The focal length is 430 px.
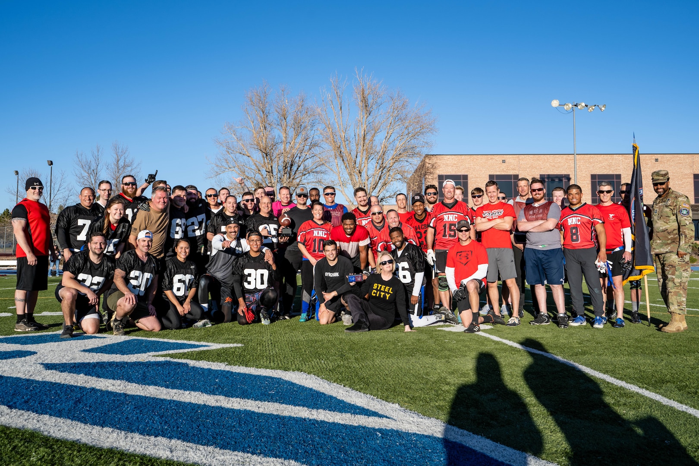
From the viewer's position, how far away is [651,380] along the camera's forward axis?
3.71 m

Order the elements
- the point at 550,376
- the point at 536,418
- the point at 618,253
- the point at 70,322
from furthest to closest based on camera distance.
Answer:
1. the point at 618,253
2. the point at 70,322
3. the point at 550,376
4. the point at 536,418

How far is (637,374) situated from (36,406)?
4814mm

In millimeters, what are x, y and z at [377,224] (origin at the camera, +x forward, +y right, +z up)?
(7473, 488, 145)

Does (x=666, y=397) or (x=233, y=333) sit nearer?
(x=666, y=397)

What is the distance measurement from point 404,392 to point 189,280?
13.6 feet

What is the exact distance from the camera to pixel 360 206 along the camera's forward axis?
811cm

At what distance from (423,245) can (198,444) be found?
5682 millimetres

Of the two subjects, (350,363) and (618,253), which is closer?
(350,363)

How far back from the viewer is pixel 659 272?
6480 millimetres

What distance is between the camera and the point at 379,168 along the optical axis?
3130cm

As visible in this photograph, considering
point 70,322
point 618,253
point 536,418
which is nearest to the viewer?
point 536,418

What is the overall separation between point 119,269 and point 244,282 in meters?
1.77

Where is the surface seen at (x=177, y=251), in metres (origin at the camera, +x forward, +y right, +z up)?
(6.52, -2.60, -0.28)

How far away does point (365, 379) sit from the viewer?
374cm

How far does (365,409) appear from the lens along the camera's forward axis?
3066 millimetres

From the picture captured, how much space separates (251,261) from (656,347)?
17.9ft

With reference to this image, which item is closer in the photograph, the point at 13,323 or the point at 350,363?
the point at 350,363

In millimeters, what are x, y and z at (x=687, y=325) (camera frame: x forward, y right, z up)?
(6145, 4797, -1309)

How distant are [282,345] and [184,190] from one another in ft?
11.2

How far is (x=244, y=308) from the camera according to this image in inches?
254

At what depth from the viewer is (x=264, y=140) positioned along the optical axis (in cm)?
3228

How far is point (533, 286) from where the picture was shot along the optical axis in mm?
6703
